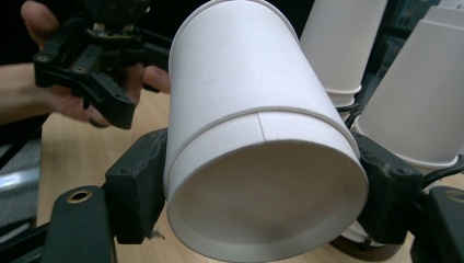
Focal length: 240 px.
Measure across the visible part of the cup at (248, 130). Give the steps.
True size ≈ 5.9 cm
Edges: (167, 130), (348, 130)
Apparent size = 348 - 167 = 181 px
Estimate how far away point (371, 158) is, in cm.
7.8
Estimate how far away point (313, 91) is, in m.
0.078
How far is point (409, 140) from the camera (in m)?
0.188
